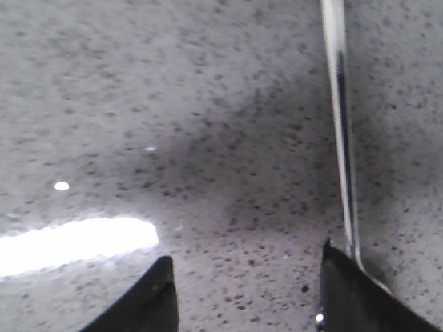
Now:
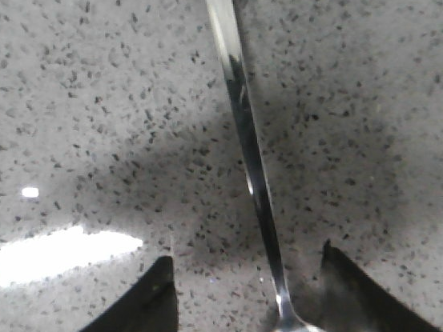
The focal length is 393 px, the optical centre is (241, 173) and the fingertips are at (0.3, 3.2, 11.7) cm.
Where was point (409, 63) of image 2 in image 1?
out of view
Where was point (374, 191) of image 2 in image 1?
[434, 173]
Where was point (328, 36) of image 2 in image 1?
[413, 41]
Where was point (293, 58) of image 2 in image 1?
[382, 56]
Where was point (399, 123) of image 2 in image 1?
out of view
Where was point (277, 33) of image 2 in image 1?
[372, 34]
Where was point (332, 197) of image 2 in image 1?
[399, 175]
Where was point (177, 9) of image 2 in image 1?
[294, 8]
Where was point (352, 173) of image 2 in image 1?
[418, 156]
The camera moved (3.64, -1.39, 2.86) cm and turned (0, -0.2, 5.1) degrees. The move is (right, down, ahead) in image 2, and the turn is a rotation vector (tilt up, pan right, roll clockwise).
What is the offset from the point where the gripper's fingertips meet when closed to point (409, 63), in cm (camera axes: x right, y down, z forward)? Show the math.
In image 1: out of view, so can't triangulate
Depth ~ 13.9 cm
Right of the camera = (x - centre x) * depth / focal length = (409 - 241) * 13.9 / 393 = 5.9 cm
Down from the camera = (y - centre y) * depth / focal length = (63 - 173) * 13.9 / 393 = -3.9 cm
Offset = (right, down, depth) - fingertips = (5.9, -3.9, 13.9) - (0.3, 3.2, 11.7) = (5.6, -7.1, 2.2) cm
Is that point where the fingertips would close? no
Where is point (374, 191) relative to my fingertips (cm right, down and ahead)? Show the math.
In image 1: (434, 173)
Lens distortion: small
Corrected for the turn = (434, 173) rotated by (0, 0.2, -5.1) degrees = (435, 156)
Disparity in x = 435 - 374 = 61 px
Pixels from centre = 435 - 241 = 194 px
Depth = (focal length * move right - pixels from centre * move ahead) / disparity = (393 * 3.64 - 194 * 2.86) / 61 = (1430.52 - 554.84) / 61 = 875.68 / 61 = 14.4 cm
Right of the camera = (x - centre x) * depth / focal length = (374 - 241) * 14.4 / 393 = 4.9 cm
Down from the camera = (y - centre y) * depth / focal length = (191 - 173) * 14.4 / 393 = 0.7 cm
Offset = (right, down, depth) - fingertips = (4.9, 0.7, 14.4) - (0.3, 3.2, 11.7) = (4.6, -2.5, 2.7) cm
Is that point where the fingertips would close? no
